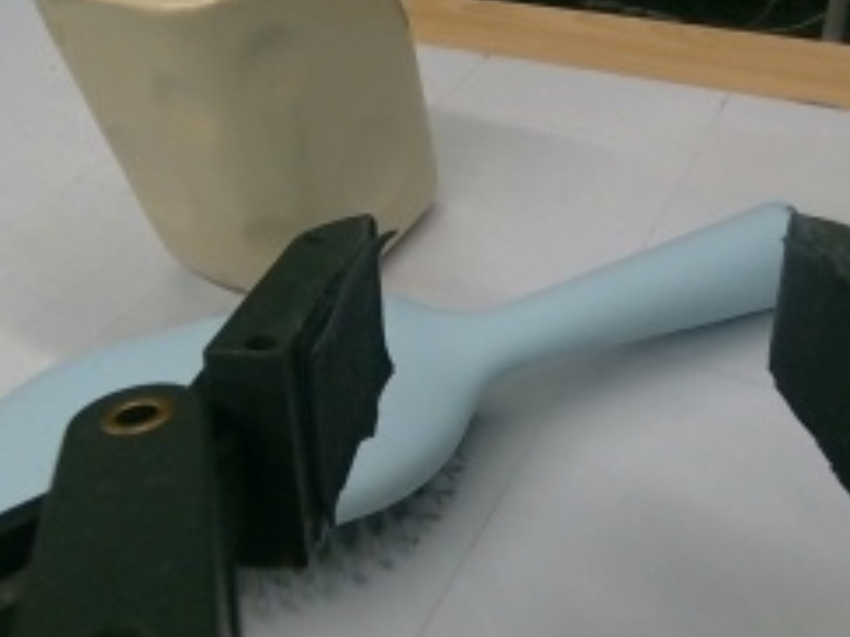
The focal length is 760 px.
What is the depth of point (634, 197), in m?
0.277
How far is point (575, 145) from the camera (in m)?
0.307
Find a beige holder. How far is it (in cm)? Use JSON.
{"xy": [218, 8], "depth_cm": 17.8}
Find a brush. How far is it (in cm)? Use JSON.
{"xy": [697, 281], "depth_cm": 20.7}
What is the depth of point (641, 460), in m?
0.195
